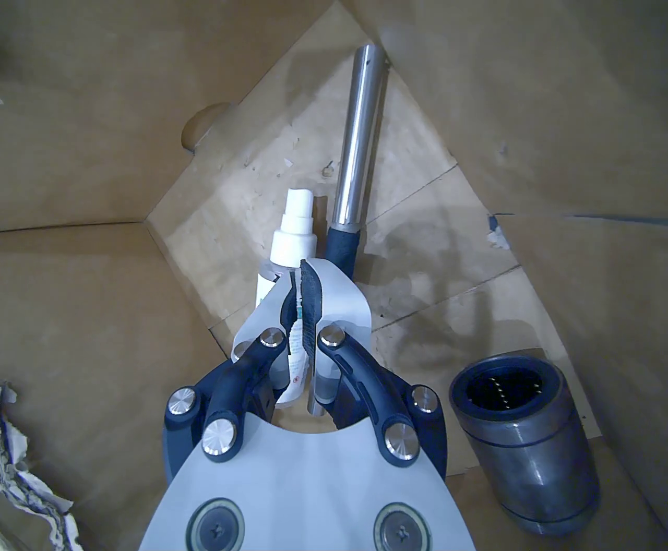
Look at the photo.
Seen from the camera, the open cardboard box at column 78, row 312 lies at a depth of 15.3 cm.
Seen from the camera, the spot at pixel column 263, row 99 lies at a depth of 15.3 cm.
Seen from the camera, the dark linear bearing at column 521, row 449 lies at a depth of 9.8 cm.
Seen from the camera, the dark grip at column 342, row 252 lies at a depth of 14.4 cm.
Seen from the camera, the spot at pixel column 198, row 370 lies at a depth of 19.2 cm.
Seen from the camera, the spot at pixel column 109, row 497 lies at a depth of 11.9 cm.
